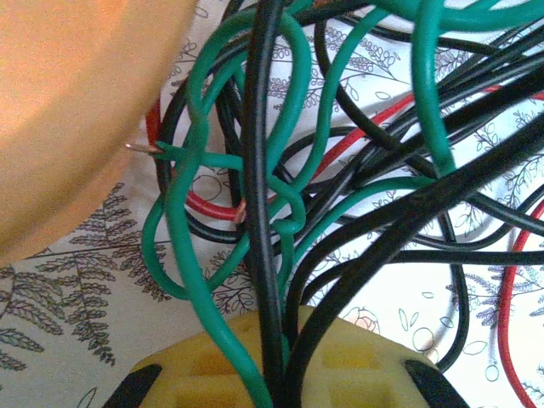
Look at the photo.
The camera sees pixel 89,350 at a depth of 80 mm.
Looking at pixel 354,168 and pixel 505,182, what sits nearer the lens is pixel 354,168.
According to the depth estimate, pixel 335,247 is 69 mm from the camera.
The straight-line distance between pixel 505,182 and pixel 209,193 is 119 mm.
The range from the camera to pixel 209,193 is 95 mm.
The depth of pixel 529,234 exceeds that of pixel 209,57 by 64 mm.
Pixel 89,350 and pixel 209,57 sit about 74 mm from each other.
